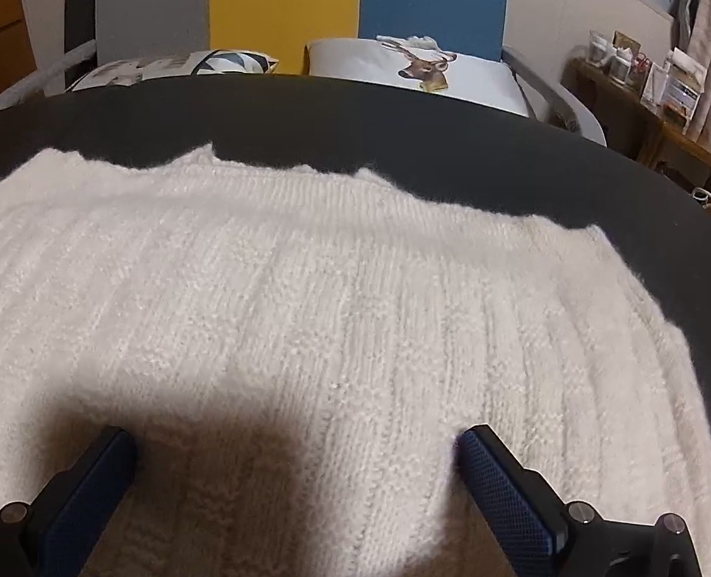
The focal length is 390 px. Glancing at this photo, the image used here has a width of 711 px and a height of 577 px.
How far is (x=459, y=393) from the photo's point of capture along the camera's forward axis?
0.386ft

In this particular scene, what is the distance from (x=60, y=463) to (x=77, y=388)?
0.026 metres

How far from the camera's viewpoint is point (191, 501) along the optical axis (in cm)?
8.6

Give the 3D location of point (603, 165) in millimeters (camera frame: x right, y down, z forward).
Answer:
(303, -151, 383)

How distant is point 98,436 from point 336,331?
80 mm

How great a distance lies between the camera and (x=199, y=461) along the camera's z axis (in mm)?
92

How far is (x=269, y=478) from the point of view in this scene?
0.305 ft

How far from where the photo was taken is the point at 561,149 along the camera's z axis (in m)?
0.382

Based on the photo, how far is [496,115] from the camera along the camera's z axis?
0.416 meters

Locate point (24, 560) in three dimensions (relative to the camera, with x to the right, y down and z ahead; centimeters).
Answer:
(-5.6, 4.7, 3.6)

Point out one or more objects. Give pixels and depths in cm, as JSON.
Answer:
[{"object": "white knitted sweater", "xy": [277, 352], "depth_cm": 11.8}]

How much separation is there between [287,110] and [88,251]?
0.869 ft

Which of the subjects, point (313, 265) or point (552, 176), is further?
point (552, 176)

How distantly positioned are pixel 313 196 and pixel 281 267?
6.5 centimetres

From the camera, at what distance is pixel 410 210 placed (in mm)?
200

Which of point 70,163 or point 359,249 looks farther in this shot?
point 70,163

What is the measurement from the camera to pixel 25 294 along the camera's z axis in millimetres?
117
